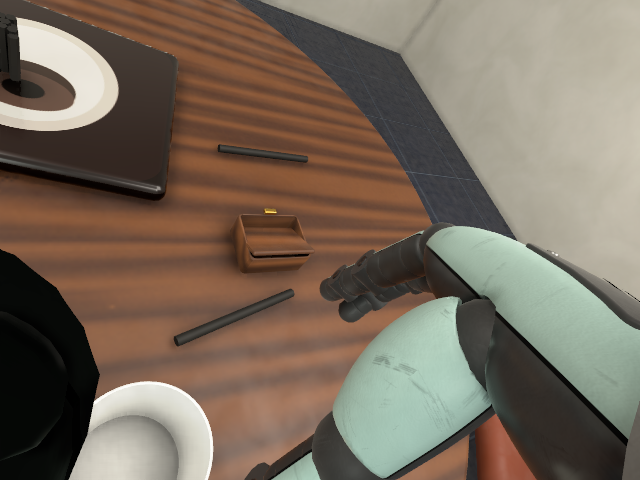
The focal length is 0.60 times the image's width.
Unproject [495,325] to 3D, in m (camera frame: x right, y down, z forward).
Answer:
(0.031, 0.015, 0.070)

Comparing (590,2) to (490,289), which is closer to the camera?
(490,289)

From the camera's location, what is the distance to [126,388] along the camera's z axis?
0.29 metres

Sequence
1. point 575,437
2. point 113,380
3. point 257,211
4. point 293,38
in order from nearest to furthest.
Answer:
1. point 575,437
2. point 113,380
3. point 257,211
4. point 293,38

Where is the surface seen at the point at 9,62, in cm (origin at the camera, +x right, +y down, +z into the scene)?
(-34.2, -19.6, 43.0)

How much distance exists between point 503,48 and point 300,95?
237.6 cm

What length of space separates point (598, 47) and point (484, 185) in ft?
3.16

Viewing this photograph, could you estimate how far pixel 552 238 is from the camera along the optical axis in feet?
7.68

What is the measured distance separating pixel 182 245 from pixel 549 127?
2522 millimetres

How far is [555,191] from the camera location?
2325 millimetres

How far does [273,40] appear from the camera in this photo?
2.876ft

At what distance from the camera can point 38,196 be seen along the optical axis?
0.43 metres

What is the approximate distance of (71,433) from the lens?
0.02 meters

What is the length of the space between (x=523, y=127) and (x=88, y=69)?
101.24 inches

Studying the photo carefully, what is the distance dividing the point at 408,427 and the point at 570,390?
0.03 meters

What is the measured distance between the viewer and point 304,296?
1.740 feet

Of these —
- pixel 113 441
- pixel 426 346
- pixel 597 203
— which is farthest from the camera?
pixel 597 203

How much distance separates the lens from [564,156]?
7.488 ft

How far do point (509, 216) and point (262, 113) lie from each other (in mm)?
2289

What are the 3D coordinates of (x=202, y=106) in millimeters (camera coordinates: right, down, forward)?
(-193, -219, 639)

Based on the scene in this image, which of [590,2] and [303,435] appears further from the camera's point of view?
[590,2]

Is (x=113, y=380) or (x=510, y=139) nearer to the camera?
(x=113, y=380)

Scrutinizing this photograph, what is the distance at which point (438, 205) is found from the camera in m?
2.27
